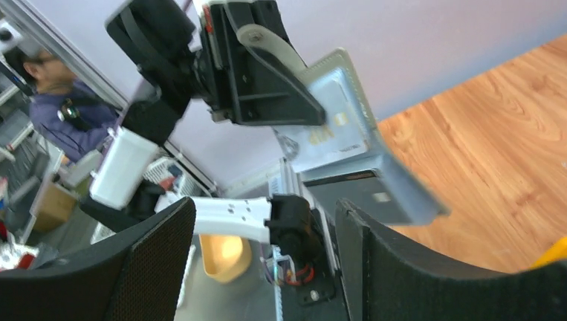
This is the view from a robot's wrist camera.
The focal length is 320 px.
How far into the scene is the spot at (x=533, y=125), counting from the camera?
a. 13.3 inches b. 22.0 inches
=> b
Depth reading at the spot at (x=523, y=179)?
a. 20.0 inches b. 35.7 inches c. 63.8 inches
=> a
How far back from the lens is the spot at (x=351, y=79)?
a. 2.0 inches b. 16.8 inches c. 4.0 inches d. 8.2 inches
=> d
